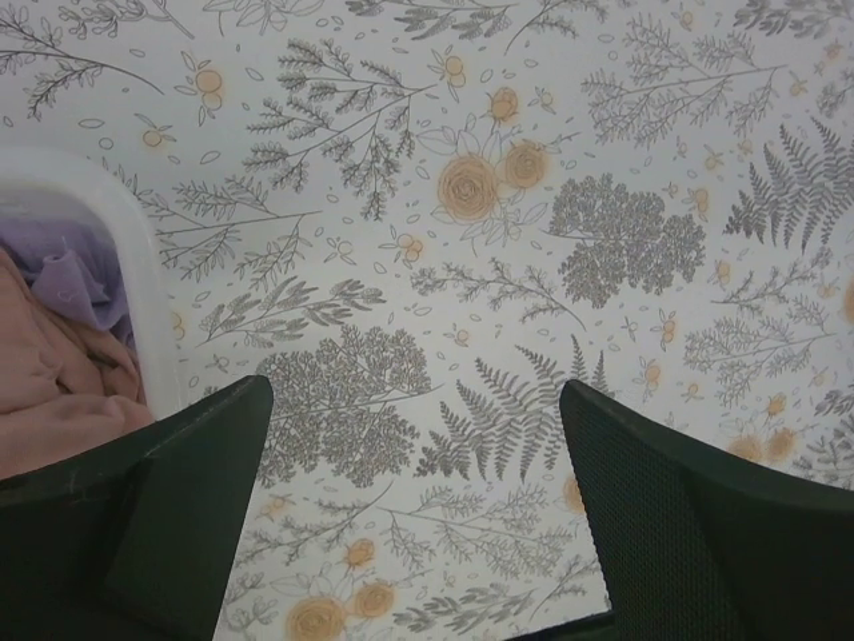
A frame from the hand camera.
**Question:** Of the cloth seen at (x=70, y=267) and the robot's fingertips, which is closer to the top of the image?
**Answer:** the cloth seen at (x=70, y=267)

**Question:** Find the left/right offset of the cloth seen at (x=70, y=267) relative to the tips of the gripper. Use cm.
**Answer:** left: 13.3 cm

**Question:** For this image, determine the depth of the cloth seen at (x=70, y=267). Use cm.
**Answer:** around 20.1 cm

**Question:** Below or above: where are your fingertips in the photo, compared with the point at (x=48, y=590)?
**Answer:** above

